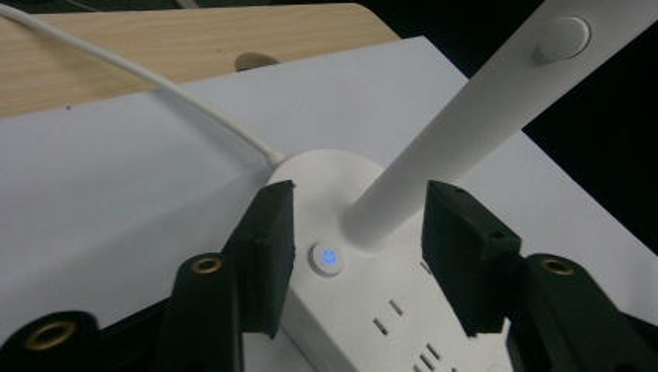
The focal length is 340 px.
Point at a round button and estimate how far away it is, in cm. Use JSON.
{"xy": [325, 258], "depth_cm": 14.5}
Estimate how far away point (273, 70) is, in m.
0.26
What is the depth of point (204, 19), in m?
0.29
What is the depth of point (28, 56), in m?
0.20
